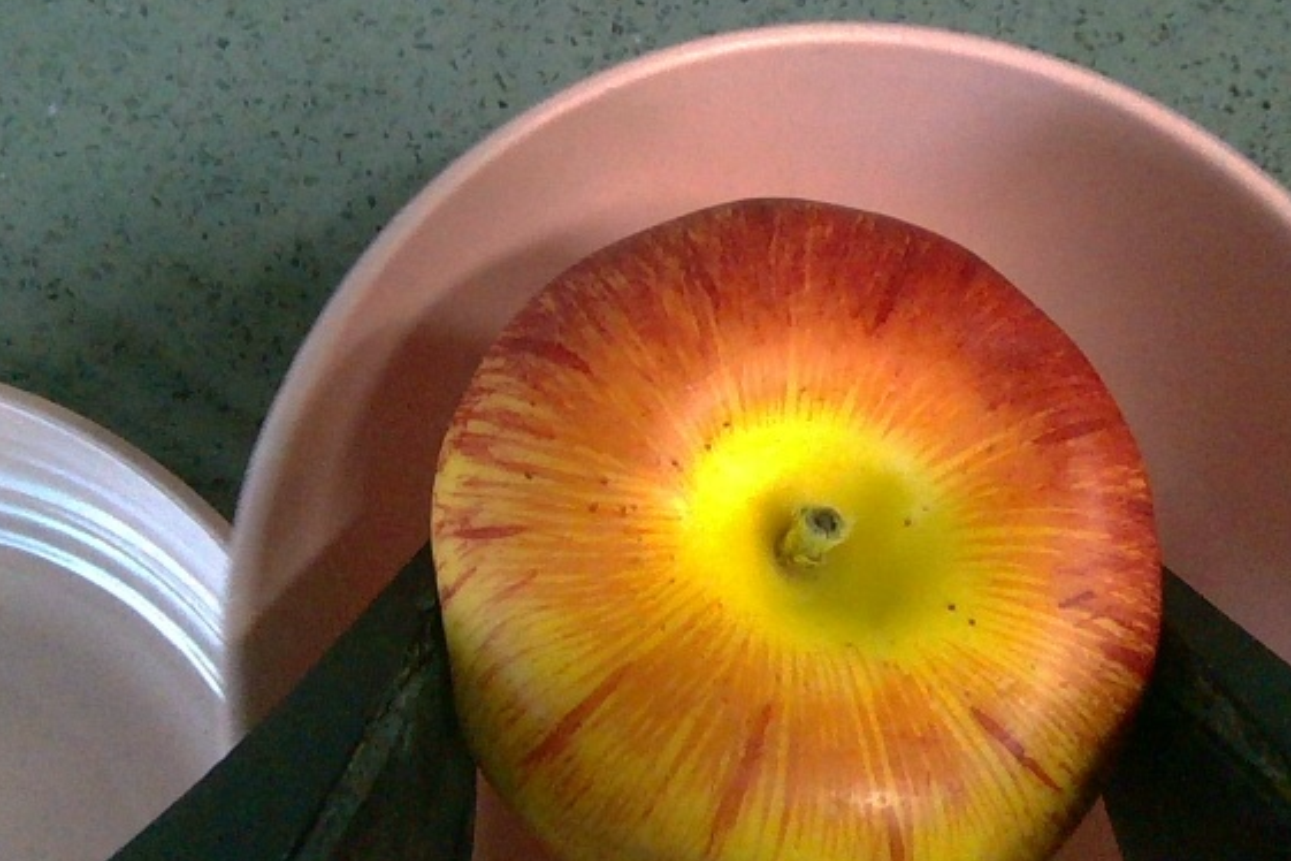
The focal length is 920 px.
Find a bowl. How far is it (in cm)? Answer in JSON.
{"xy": [1163, 258], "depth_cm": 11.1}
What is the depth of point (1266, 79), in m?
0.183
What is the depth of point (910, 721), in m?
0.069
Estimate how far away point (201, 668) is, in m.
0.130
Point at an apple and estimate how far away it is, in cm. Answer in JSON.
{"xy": [795, 516], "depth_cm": 7.6}
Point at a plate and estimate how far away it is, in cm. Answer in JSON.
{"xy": [83, 567], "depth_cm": 13.2}
